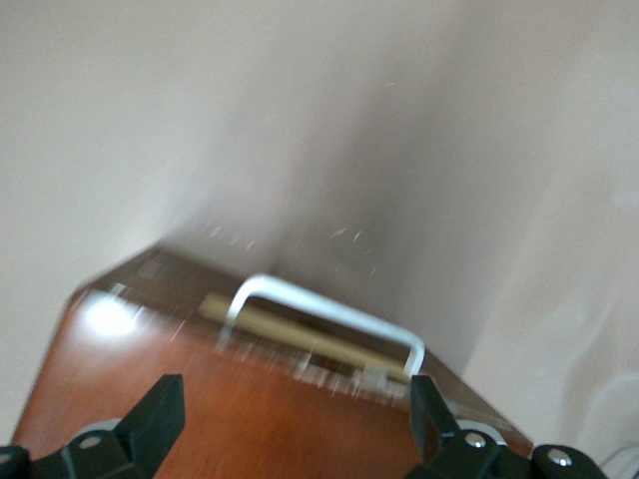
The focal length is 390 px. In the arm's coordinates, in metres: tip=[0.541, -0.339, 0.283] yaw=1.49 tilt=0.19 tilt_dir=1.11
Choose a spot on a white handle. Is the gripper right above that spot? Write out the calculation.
White handle: at (272, 288)
Spot straight below the gripper: (275, 289)
Gap right in the image: about -0.002 m
Gap up in the image: about 0.001 m
Image right, in the arm's axes = (cos(yaw), sin(yaw)) = (cos(1.49), sin(1.49)) = (0.081, 0.997)
Image up, in the arm's axes = (-sin(yaw), cos(yaw)) = (-0.997, 0.081)
Move = gap right * image right + gap up * image up = -0.002 * (0.081, 0.997) + 0.001 * (-0.997, 0.081) = (-0.001, -0.002) m
New position = tip + move = (0.541, -0.339) + (-0.001, -0.002) = (0.540, -0.341) m
Distance to move = sqrt((-0.001)^2 + (-0.002)^2) = 0.002 m
Lined up (within 0.02 m)? 0.002 < 0.02, so yes
